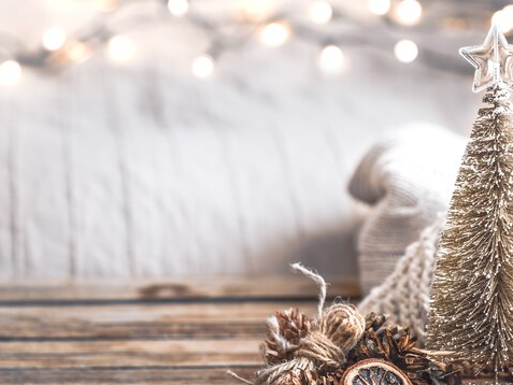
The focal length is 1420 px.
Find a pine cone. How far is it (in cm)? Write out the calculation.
Pixel: (400, 353)
Edges: (365, 331), (452, 384)
Apparent size = sqrt((452 - 365)^2 + (384 - 331)^2) = 102 px
Physical size ≈ 7.6 cm
Depth = focal length * physical size / apparent size = 1420 * 7.6 / 102 = 105.8 cm
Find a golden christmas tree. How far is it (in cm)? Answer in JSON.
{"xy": [496, 248], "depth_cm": 101.7}
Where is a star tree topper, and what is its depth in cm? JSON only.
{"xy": [496, 61], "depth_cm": 101.8}
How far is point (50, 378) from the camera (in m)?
1.206
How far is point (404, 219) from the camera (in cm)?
134.9
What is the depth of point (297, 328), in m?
1.080
